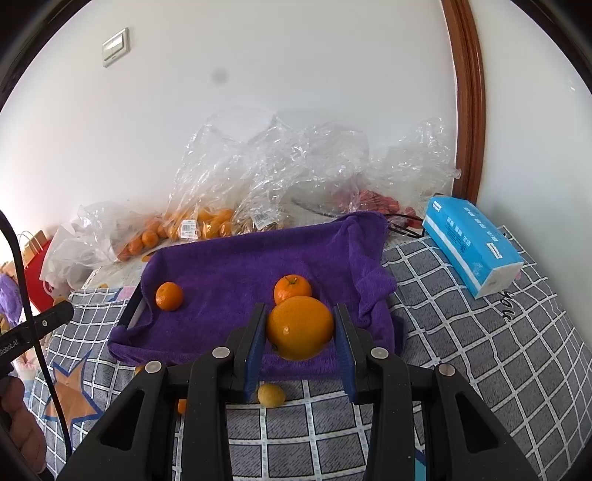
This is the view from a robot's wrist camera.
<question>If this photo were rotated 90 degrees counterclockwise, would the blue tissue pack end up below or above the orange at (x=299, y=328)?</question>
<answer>above</answer>
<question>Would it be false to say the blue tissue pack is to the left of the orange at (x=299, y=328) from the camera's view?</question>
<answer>yes</answer>
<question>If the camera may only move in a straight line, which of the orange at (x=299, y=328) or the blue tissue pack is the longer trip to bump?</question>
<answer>the blue tissue pack</answer>
